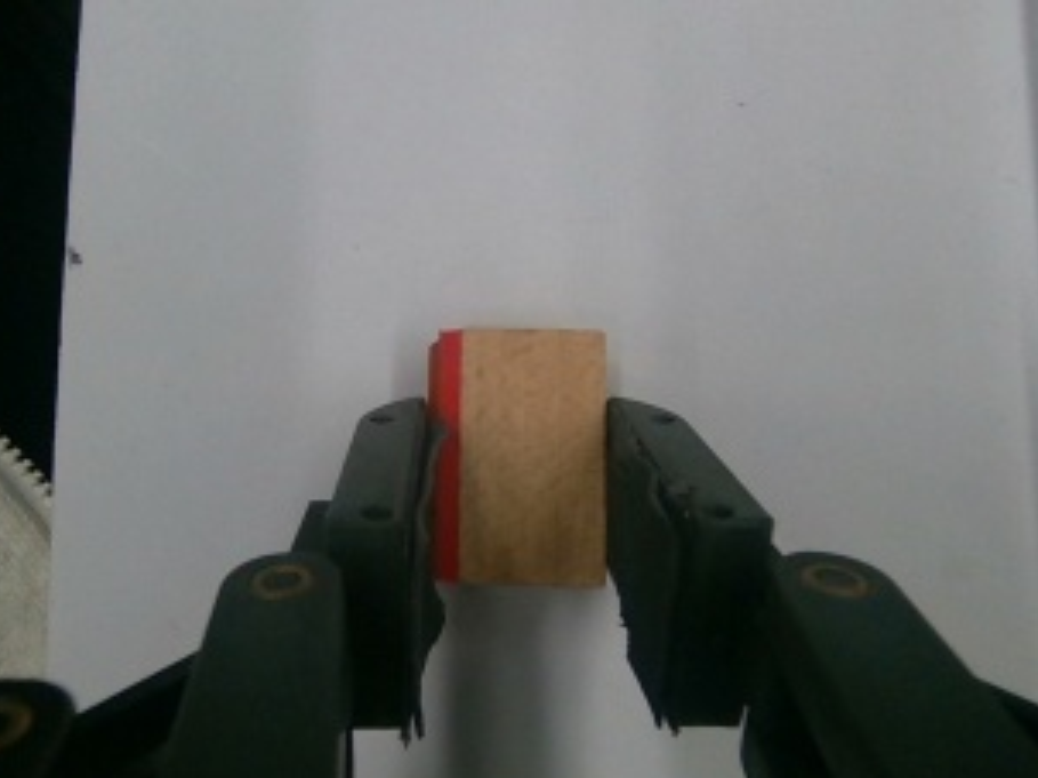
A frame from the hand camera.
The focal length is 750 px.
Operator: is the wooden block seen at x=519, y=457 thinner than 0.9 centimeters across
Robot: No.
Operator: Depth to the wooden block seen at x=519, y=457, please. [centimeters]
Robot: Approximately 8.7 centimeters.
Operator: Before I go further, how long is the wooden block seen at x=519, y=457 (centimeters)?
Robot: Approximately 3.0 centimeters.
